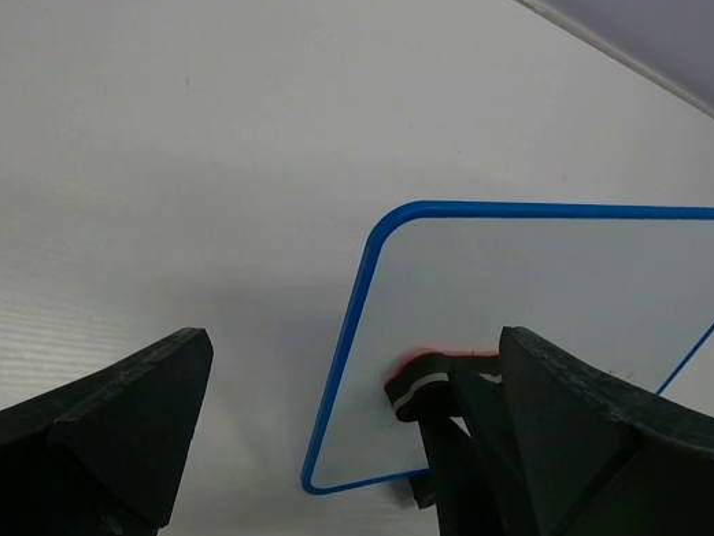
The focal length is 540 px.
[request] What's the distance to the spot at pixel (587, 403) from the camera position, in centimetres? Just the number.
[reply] 9.0
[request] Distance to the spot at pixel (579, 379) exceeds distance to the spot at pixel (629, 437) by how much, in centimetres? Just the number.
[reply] 2.5
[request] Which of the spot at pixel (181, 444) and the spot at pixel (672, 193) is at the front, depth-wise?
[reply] spot at pixel (181, 444)
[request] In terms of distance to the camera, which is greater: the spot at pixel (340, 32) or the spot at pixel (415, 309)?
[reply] spot at pixel (340, 32)
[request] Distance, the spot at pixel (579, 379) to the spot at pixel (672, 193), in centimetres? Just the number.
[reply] 62.0
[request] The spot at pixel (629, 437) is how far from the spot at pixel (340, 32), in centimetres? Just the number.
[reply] 43.6
